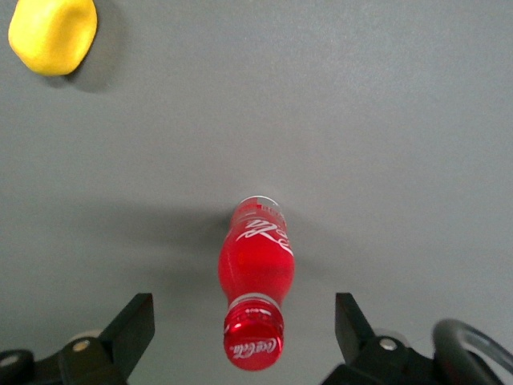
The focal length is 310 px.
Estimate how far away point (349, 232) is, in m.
0.32
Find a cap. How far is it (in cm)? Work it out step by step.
Location: (253, 322)
Edges: (224, 334), (282, 334)
Size in pixels = 282 - 224 = 58 px
Physical size ≈ 2.2 cm
Depth = focal length × physical size / size in pixels = 310 × 2.2 / 58 = 11.8 cm
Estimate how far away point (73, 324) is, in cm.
33.2
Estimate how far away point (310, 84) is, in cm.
28.7
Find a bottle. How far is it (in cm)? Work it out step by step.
Location: (255, 258)
Edges: (220, 283), (292, 283)
Size in pixels = 292 - 220 = 72 px
Physical size ≈ 3.9 cm
Depth = focal length × physical size / size in pixels = 310 × 3.9 / 72 = 16.8 cm
